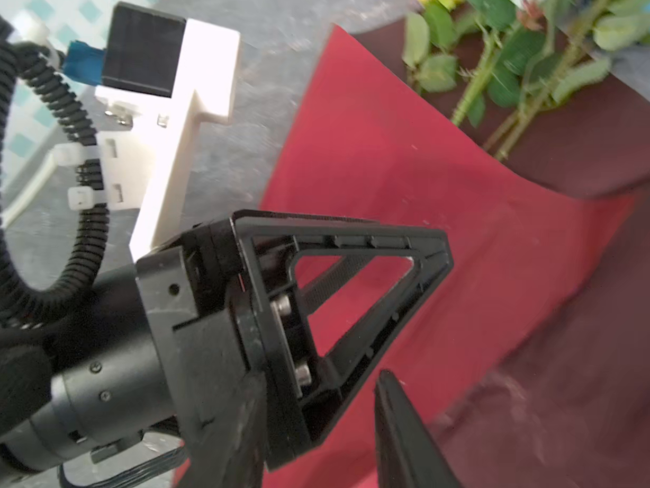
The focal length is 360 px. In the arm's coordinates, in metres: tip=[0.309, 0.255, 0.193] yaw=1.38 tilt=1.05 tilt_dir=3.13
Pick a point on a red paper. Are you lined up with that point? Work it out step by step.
Red paper: pixel (525, 222)
Where the gripper would land if lowered vertically: (333, 402)
Gap right in the image ≈ 0.115 m
Gap up in the image ≈ 0.121 m
Image right, in the arm's axes = (cos(yaw), sin(yaw)) = (cos(1.38), sin(1.38)) = (0.190, 0.982)
Image up, in the arm's axes = (-sin(yaw), cos(yaw)) = (-0.982, 0.190)
Move = gap right × image right + gap up × image up = 0.115 × (0.190, 0.982) + 0.121 × (-0.982, 0.190) = (-0.097, 0.136) m
New position = tip + move = (0.309, 0.255) + (-0.097, 0.136) = (0.212, 0.391) m
Length of the move = √((-0.097)² + 0.136²) = 0.167 m
Lined up (within 0.02 m)? 0.167 ≥ 0.02, so no
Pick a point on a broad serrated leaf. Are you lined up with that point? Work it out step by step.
Broad serrated leaf: pixel (616, 29)
Where the gripper would land if lowered vertically: (333, 402)
Gap right in the image ≈ 0.211 m
Gap up in the image ≈ 0.247 m
Image right, in the arm's axes = (cos(yaw), sin(yaw)) = (cos(1.38), sin(1.38)) = (0.190, 0.982)
Image up, in the arm's axes = (-sin(yaw), cos(yaw)) = (-0.982, 0.190)
Move = gap right × image right + gap up × image up = 0.211 × (0.190, 0.982) + 0.247 × (-0.982, 0.190) = (-0.202, 0.254) m
New position = tip + move = (0.309, 0.255) + (-0.202, 0.254) = (0.107, 0.509) m
Length of the move = √((-0.202)² + 0.254²) = 0.325 m
Lined up (within 0.02 m)? 0.325 ≥ 0.02, so no
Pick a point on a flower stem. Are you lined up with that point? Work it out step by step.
Flower stem: pixel (585, 23)
Where the gripper would land if lowered vertically: (333, 402)
Gap right in the image ≈ 0.188 m
Gap up in the image ≈ 0.254 m
Image right, in the arm's axes = (cos(yaw), sin(yaw)) = (cos(1.38), sin(1.38)) = (0.190, 0.982)
Image up, in the arm's axes = (-sin(yaw), cos(yaw)) = (-0.982, 0.190)
Move = gap right × image right + gap up × image up = 0.188 × (0.190, 0.982) + 0.254 × (-0.982, 0.190) = (-0.214, 0.233) m
New position = tip + move = (0.309, 0.255) + (-0.214, 0.233) = (0.095, 0.488) m
Length of the move = √((-0.214)² + 0.233²) = 0.316 m
Lined up (within 0.02 m)? 0.316 ≥ 0.02, so no
